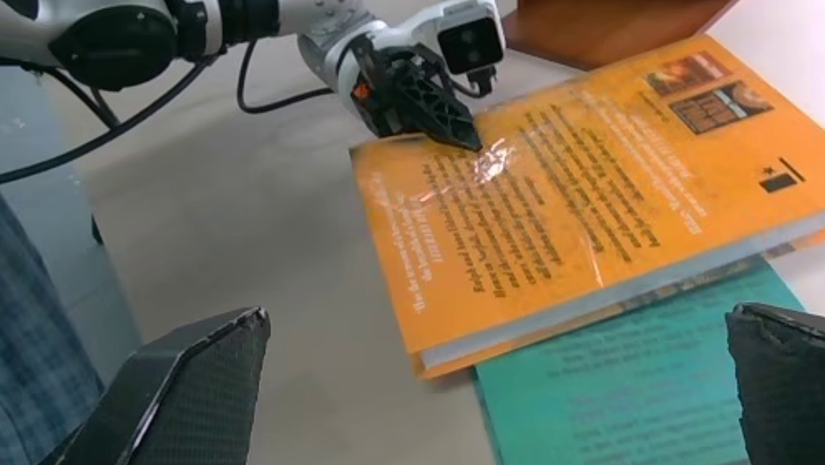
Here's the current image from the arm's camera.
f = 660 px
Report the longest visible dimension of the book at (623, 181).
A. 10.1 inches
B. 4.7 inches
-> A
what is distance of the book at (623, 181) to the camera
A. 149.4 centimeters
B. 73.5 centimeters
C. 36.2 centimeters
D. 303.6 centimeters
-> C
